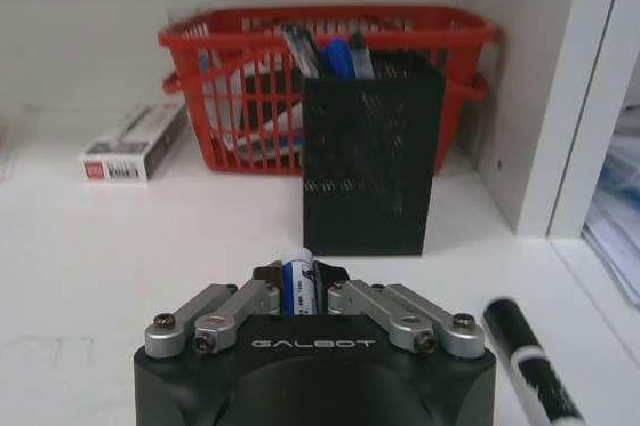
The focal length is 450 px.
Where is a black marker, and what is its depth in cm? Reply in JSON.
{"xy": [533, 382], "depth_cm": 17.3}
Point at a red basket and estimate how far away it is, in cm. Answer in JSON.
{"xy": [258, 85], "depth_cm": 32.1}
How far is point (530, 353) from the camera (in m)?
0.183
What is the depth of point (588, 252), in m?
0.263
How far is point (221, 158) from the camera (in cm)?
37.1
